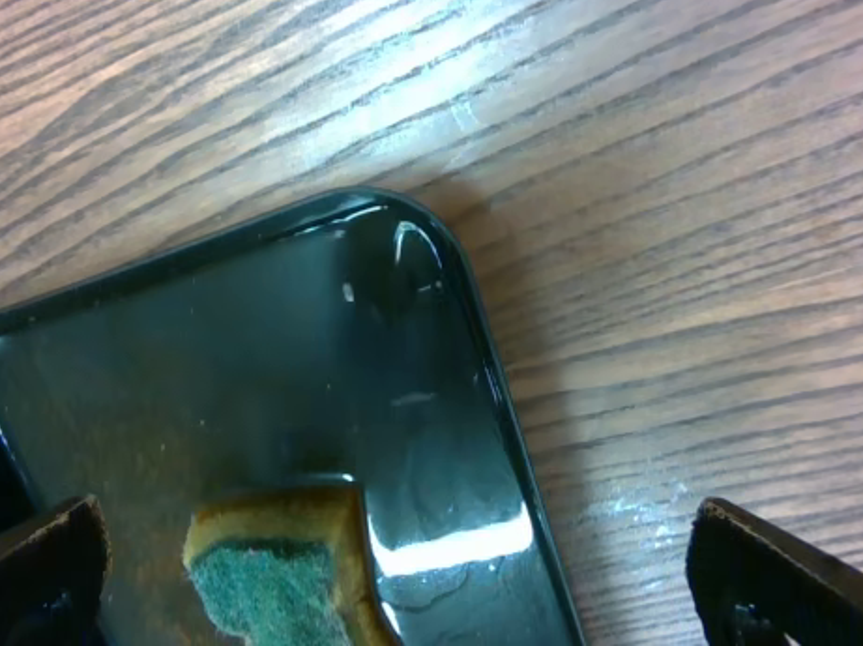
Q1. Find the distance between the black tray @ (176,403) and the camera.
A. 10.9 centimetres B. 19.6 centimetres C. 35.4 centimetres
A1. B

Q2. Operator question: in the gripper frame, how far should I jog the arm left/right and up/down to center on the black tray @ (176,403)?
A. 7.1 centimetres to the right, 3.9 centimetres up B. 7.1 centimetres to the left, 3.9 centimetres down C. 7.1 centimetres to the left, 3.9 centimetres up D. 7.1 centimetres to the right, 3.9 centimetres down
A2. B

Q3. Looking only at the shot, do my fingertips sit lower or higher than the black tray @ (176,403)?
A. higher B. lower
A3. B

